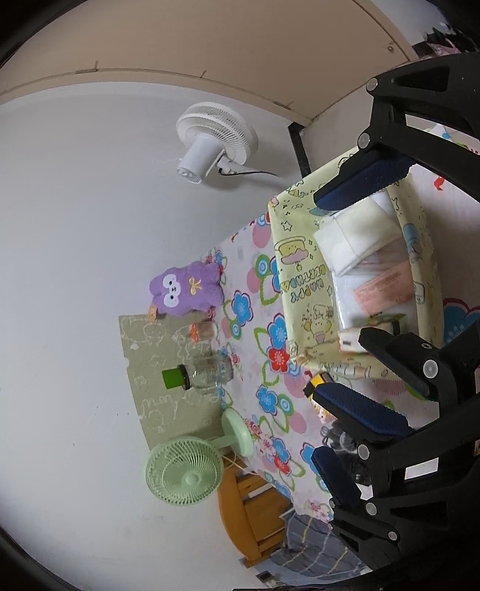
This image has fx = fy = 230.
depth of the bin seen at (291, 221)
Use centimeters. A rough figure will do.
27 centimeters

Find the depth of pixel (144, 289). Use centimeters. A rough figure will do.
64 centimeters

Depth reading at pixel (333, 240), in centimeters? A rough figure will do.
24 centimeters

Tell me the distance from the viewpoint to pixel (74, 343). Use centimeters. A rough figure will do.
50 centimeters

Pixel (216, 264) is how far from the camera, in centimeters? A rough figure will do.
61 centimeters

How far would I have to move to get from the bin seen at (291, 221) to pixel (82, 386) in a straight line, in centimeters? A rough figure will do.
69 centimeters

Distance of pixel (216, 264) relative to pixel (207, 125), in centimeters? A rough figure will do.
43 centimeters

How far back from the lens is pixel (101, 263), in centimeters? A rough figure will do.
57 centimeters

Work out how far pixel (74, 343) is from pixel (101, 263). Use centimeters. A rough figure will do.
25 centimeters

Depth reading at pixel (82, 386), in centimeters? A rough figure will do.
49 centimeters

